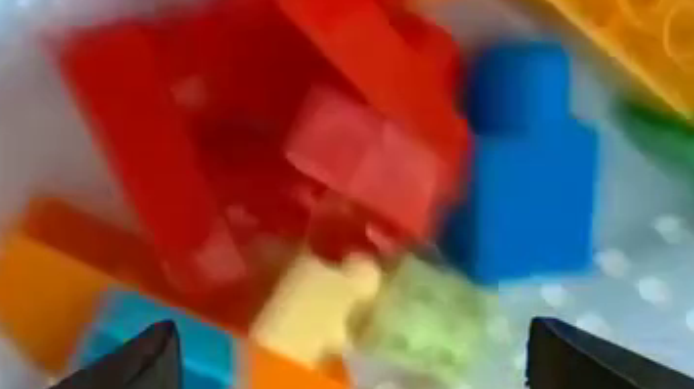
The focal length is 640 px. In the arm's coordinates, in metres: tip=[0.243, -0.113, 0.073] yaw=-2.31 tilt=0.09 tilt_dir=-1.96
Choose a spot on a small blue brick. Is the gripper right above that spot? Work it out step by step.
Small blue brick: pixel (517, 235)
Where the gripper would land: (334, 264)
Offset right in the picture ~ 0.046 m
Offset up in the picture ~ 0.006 m
Picture right, in the arm's axes = (cos(yaw), sin(yaw)) = (cos(-2.31), sin(-2.31)) = (-0.674, -0.739)
Picture up, in the arm's axes = (-sin(yaw), cos(yaw)) = (0.739, -0.674)
Move = offset right * picture right + offset up * picture up = 0.046 * (-0.674, -0.739) + 0.006 * (0.739, -0.674) = (-0.027, -0.038) m
Goal = tip + move = (0.243, -0.113) + (-0.027, -0.038) = (0.216, -0.151) m
Length of the move = sqrt((-0.027)**2 + (-0.038)**2) = 0.047 m
Lined up (within 0.02 m)? 0.047 >= 0.02, so no
